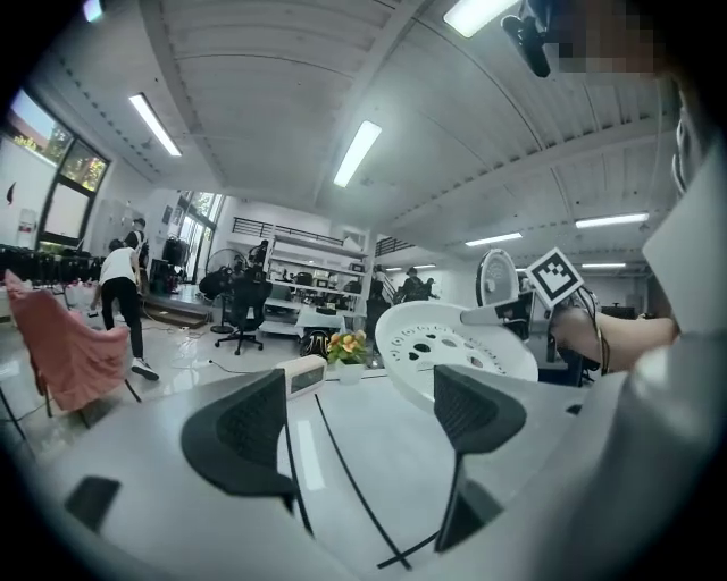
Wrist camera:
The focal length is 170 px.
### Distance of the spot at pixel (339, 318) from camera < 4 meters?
yes

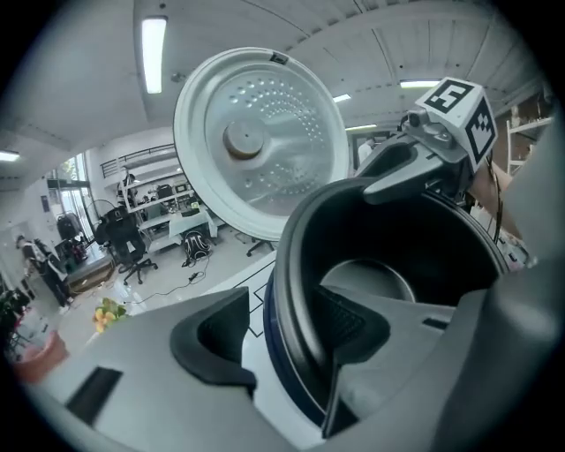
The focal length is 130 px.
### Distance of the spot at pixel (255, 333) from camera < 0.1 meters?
no

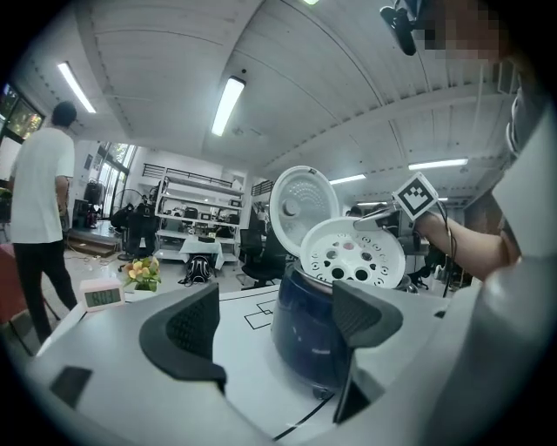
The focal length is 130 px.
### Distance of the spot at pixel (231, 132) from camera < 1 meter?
no

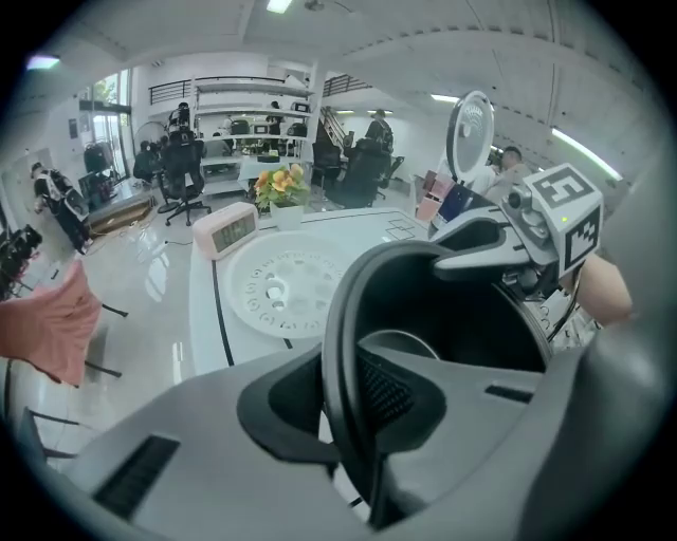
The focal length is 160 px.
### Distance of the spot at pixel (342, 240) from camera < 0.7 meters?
yes

